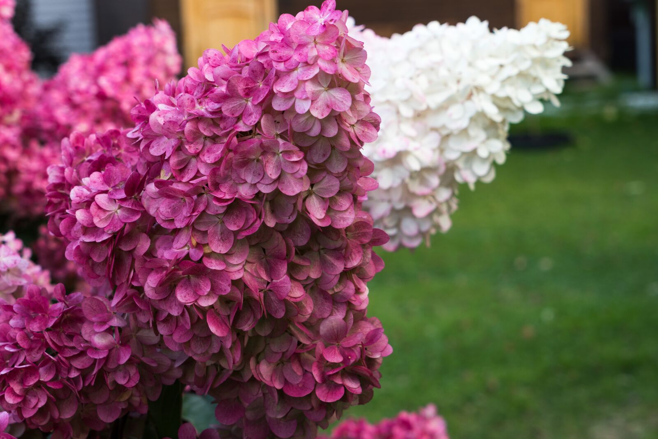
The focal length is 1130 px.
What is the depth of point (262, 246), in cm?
59.1
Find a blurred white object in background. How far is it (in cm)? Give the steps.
Pixel: (450, 114)
Edges: (375, 222), (543, 19)
Apparent span = sqrt((543 - 375)^2 + (222 - 19)^2) = 264 px
Real span: about 17.5 cm
Depth = focal length * real span / apparent span = 1130 * 17.5 / 264 = 74.9 cm
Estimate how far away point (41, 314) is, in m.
0.61
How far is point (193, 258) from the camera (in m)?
0.58
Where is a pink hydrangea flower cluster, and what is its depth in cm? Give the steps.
Pixel: (107, 83)
Edges: (35, 128), (175, 37)
Apparent span = sqrt((175 - 35)^2 + (128 - 37)^2) = 167 px
Real span: about 14.4 cm
Depth = focal length * real span / apparent span = 1130 * 14.4 / 167 = 97.4 cm
